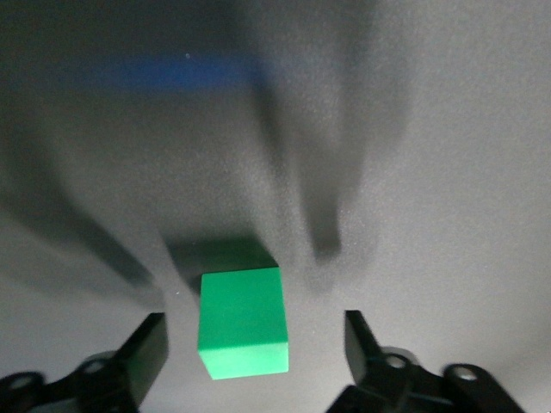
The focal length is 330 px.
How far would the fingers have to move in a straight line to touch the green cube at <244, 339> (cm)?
~3.9cm
